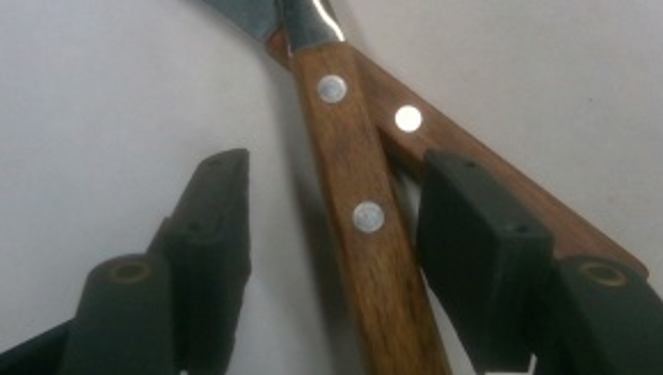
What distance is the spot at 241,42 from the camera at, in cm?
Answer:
12.1 centimeters
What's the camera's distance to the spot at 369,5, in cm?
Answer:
12.5 centimeters
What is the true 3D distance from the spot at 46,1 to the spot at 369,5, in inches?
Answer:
3.3 inches
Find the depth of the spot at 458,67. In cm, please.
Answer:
12.5 centimeters
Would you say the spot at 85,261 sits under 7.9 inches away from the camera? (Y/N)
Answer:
Y
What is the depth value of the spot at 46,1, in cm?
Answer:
11.9 centimeters
